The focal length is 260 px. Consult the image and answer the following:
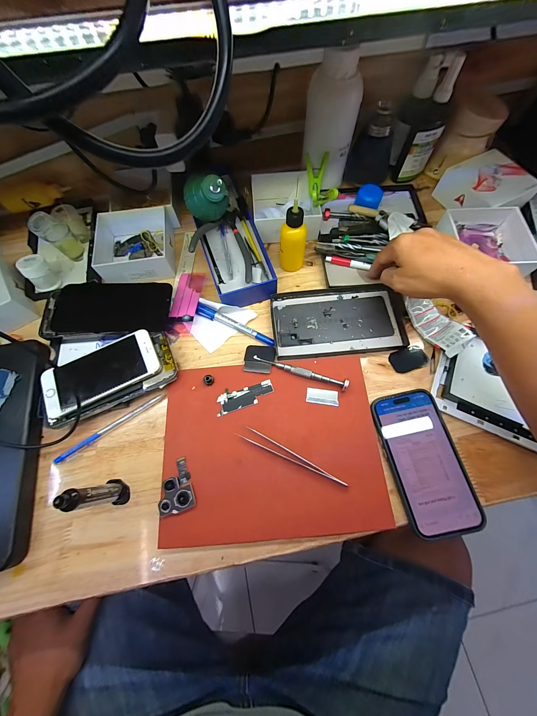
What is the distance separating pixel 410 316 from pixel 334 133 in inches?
10.98

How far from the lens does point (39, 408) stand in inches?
12.30

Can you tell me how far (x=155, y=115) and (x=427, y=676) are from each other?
820 millimetres

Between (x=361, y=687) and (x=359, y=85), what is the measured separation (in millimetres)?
769

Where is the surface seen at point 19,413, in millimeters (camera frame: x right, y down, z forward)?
(-295, 66, 311)

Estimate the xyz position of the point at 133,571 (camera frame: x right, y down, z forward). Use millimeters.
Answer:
(-135, 215, 263)

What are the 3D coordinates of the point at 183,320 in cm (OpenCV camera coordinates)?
(-11.8, -5.2, 36.5)

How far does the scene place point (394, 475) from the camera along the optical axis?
29.2 cm

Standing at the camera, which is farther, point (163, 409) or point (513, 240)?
point (513, 240)

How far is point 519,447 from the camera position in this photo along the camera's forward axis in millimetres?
300

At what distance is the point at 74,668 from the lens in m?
0.29

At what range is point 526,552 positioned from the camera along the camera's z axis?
808mm

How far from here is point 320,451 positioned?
30.1 centimetres

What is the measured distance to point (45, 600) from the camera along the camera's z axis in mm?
259

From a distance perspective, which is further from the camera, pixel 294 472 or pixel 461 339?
pixel 461 339

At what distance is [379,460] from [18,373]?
448 mm

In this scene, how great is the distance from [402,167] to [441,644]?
2.292 feet

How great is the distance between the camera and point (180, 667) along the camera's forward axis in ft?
1.13

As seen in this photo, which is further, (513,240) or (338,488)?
(513,240)

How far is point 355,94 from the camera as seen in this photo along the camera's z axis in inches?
13.22

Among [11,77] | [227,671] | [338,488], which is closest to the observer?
[11,77]

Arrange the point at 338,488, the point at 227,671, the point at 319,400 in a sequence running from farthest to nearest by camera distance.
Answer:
the point at 227,671 > the point at 319,400 > the point at 338,488

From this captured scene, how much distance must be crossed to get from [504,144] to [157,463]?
762mm
